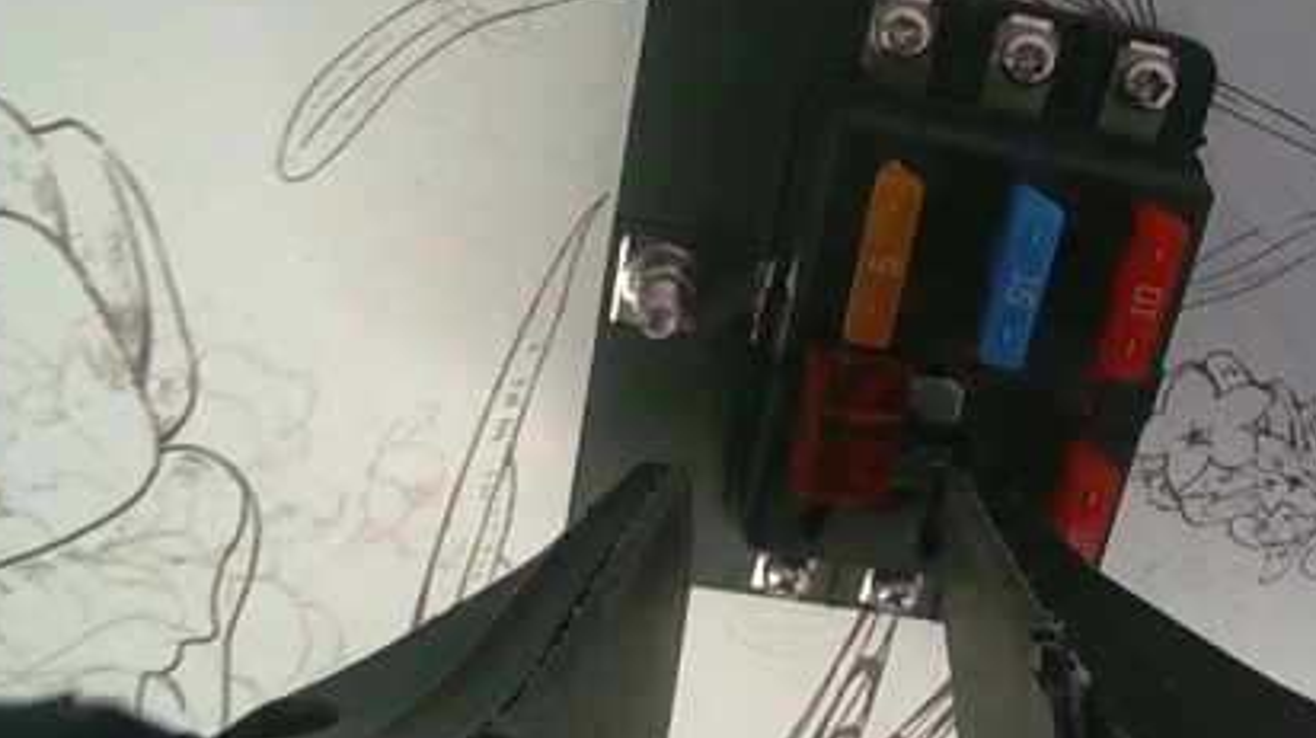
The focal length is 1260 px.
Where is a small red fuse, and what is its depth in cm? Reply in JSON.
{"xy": [1154, 257], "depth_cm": 14.3}
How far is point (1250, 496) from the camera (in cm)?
18.2
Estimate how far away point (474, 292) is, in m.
0.164
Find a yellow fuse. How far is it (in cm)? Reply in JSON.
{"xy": [899, 193], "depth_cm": 13.7}
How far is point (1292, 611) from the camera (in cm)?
18.9
